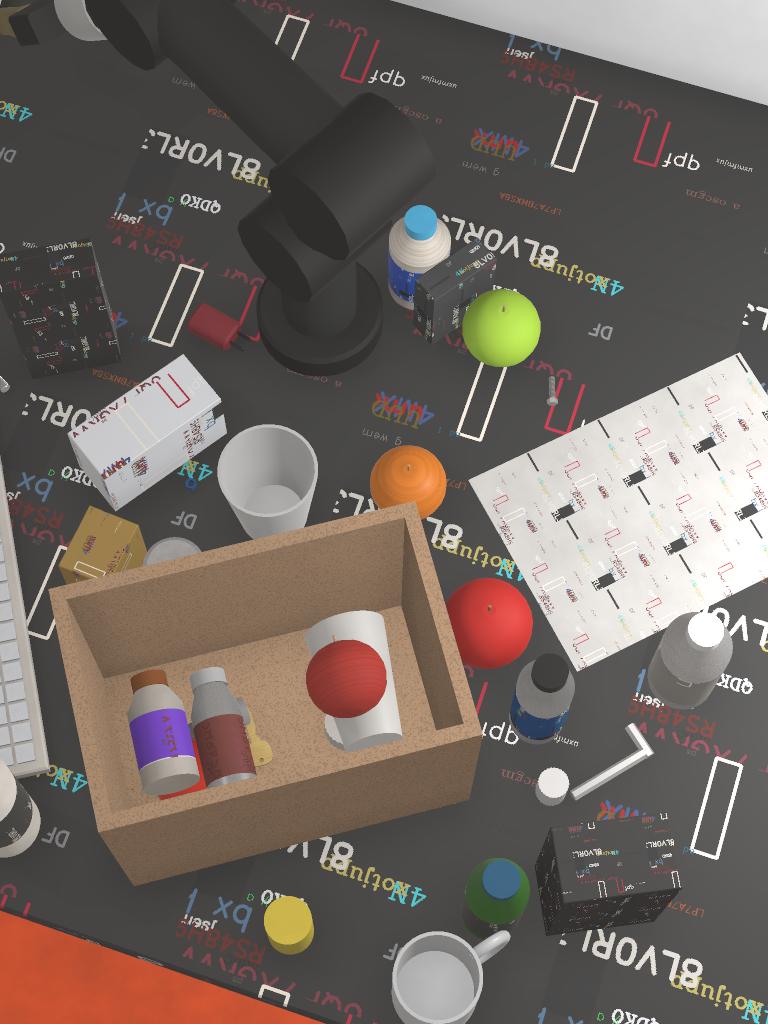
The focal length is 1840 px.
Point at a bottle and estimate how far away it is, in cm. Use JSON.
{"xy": [541, 699], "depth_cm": 152.8}
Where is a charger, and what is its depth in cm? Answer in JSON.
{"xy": [215, 327], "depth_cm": 176.3}
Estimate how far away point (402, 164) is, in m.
1.45
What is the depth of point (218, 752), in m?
1.51
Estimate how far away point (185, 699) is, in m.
1.64
